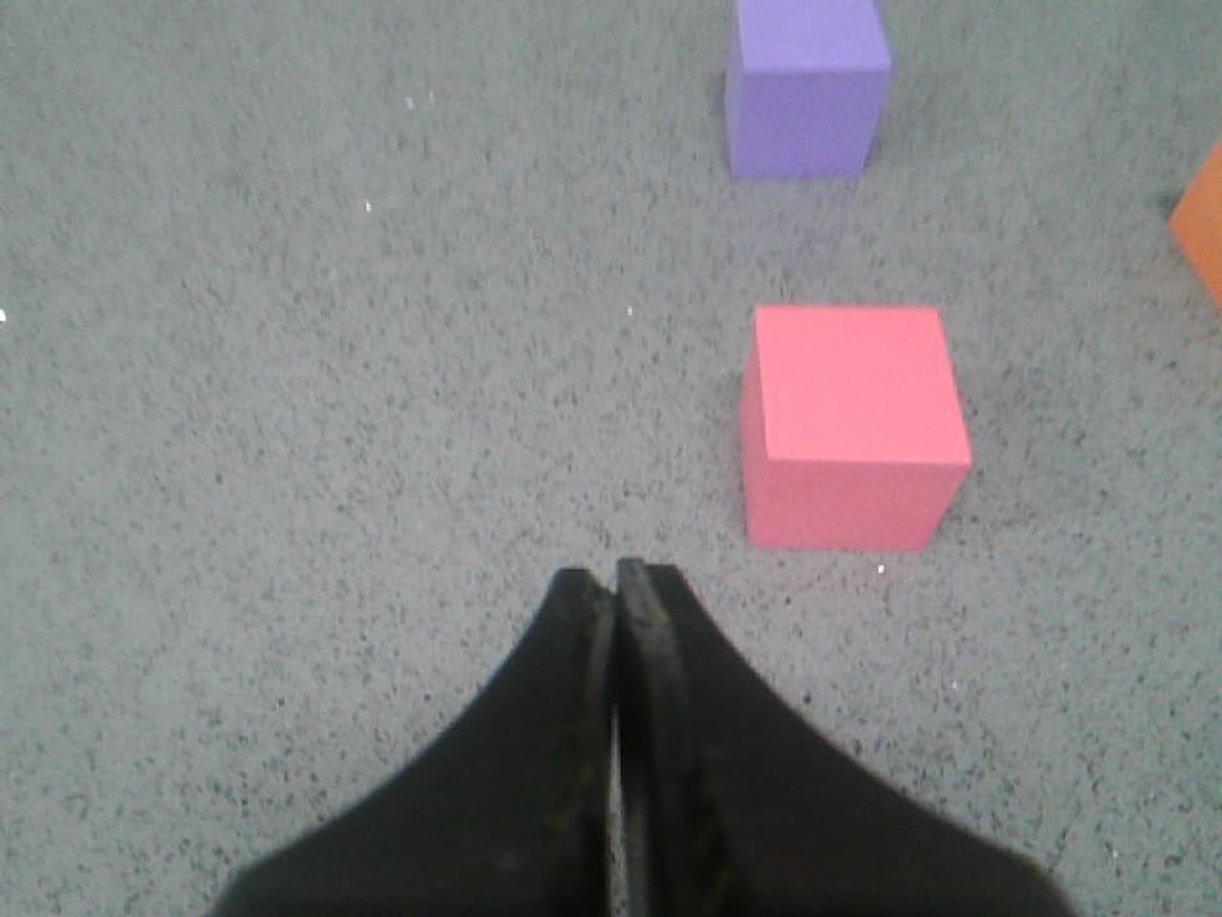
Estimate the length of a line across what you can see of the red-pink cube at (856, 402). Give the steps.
Physical size ≈ 8.2 cm
Endpoints: (856, 308), (856, 549)
Size in the image = 549 − 308 = 241 px
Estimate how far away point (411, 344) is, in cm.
38.4
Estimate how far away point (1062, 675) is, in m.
0.302
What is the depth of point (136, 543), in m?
0.335
